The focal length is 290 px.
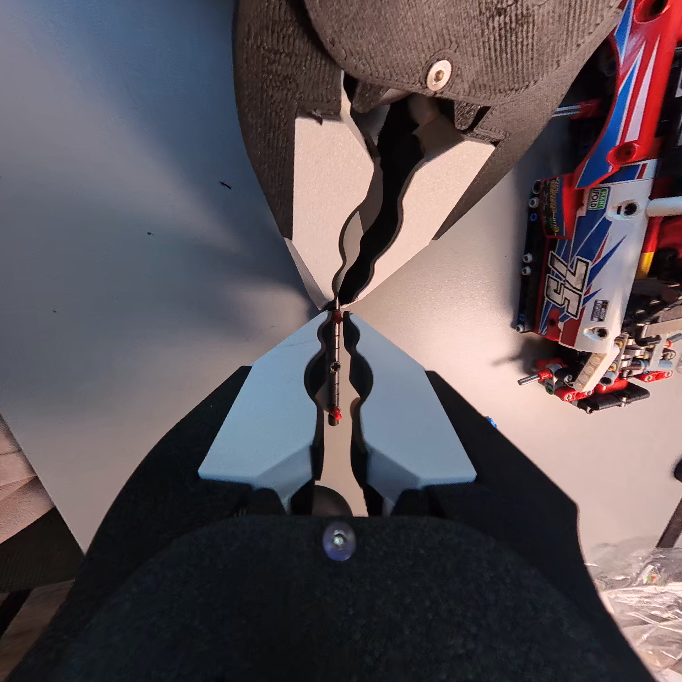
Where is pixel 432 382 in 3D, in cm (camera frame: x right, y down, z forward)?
(2.9, 1.3, 9.0)

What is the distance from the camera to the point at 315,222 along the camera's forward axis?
0.10 m

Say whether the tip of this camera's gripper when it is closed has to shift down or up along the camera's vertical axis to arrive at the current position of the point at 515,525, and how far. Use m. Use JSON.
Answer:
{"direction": "down", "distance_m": 0.050}

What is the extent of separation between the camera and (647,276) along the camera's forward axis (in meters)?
0.18

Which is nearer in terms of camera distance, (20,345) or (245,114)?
(245,114)

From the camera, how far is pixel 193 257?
0.15 m

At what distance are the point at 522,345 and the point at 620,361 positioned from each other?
0.05m

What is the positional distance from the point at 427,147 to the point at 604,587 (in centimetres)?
51.1

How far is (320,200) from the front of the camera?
0.310 feet

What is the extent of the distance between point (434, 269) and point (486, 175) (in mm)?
80

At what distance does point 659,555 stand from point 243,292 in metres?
0.54

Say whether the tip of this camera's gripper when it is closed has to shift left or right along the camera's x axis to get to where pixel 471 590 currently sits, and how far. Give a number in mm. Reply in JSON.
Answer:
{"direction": "right", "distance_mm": 20}

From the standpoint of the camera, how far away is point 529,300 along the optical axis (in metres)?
0.19

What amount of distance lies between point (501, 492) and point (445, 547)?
0.02 meters

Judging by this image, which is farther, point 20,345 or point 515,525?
point 20,345

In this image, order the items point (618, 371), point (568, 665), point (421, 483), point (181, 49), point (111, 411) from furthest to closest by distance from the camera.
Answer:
point (618, 371), point (111, 411), point (181, 49), point (421, 483), point (568, 665)

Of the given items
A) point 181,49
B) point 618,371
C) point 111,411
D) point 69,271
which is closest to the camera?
point 181,49

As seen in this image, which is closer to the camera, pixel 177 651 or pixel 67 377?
pixel 177 651

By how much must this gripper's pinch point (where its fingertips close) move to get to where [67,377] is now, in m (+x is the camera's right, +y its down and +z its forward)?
(-0.157, 0.035, 0.011)

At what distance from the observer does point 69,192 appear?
0.13m

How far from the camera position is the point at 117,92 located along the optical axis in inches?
4.90

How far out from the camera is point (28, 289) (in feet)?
0.48

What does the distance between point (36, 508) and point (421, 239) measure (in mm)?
301

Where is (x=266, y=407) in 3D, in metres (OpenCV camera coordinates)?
(-0.021, 0.019, 0.081)

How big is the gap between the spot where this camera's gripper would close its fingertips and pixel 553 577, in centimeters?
12.3

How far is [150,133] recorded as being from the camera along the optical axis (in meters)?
0.13

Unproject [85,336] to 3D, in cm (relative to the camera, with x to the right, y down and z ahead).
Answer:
(-14.1, -0.2, 15.8)
